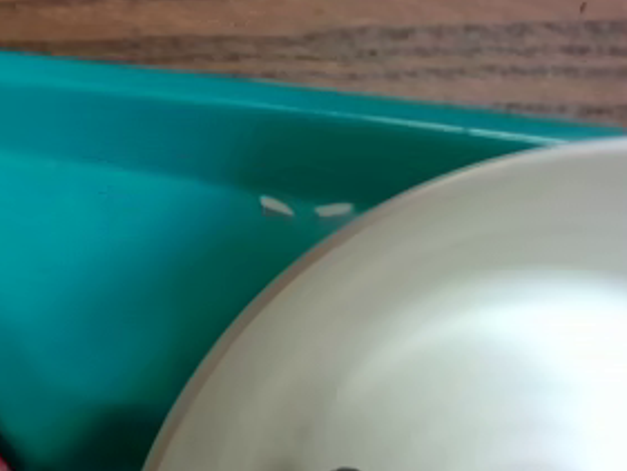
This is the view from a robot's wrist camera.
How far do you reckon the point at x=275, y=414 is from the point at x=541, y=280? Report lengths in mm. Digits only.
41

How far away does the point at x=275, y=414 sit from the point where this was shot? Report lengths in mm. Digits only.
102

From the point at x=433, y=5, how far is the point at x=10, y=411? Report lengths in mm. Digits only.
109

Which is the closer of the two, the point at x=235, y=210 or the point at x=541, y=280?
point at x=541, y=280

